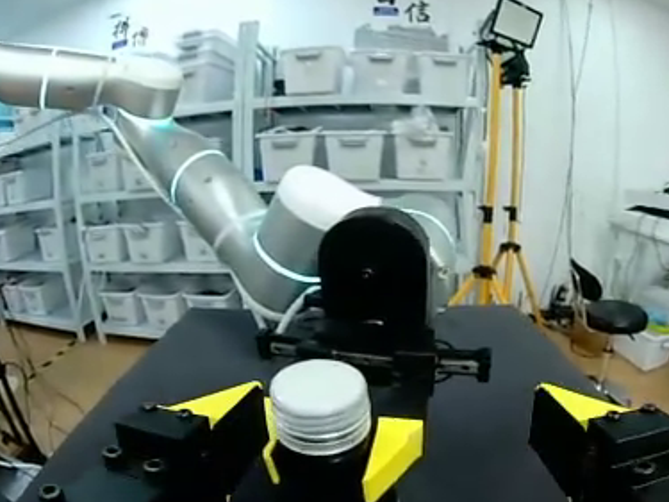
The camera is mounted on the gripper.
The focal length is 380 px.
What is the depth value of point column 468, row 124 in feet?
5.4 ft

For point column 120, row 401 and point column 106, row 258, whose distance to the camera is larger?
point column 106, row 258

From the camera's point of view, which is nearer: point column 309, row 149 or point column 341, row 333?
point column 341, row 333

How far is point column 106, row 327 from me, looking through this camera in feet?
6.4 ft

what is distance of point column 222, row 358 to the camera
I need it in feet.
1.8 ft

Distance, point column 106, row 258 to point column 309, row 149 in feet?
4.4 ft

